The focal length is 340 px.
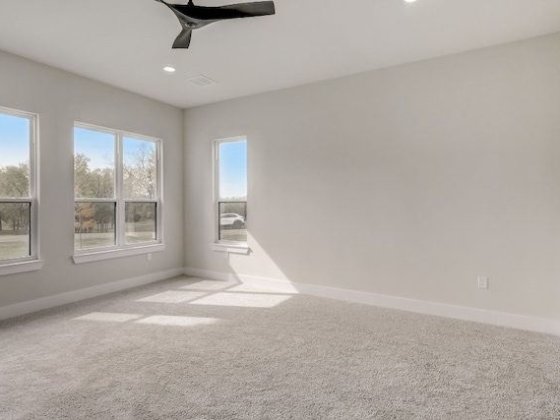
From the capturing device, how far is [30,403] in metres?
2.07

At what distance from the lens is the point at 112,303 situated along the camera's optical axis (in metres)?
4.15

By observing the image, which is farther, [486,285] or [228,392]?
[486,285]

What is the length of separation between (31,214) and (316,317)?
343 centimetres

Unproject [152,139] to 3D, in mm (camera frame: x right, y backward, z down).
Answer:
(-2022, -5368, -1118)

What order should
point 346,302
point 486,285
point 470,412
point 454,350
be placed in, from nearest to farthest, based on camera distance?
1. point 470,412
2. point 454,350
3. point 486,285
4. point 346,302

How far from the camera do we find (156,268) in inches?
213

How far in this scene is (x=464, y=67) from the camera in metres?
3.67

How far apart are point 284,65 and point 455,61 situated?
1.83 metres

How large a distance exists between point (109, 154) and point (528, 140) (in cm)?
500

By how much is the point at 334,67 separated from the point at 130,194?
3371 mm

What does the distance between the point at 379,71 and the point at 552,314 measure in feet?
10.2

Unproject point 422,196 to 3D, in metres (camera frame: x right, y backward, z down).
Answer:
(1.60, -3.91, -0.15)

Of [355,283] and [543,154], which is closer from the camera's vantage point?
[543,154]

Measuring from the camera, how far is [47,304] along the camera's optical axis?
3.95m

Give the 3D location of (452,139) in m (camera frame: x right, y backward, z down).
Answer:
(1.84, -3.73, -0.76)

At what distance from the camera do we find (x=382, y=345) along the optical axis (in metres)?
3.01

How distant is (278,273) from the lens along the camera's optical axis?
194 inches

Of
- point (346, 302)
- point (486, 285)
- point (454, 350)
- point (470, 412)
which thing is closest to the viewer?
point (470, 412)

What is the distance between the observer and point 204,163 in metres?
5.64

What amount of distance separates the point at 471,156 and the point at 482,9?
138 cm

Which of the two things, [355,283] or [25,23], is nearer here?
[25,23]

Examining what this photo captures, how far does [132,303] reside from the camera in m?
4.16
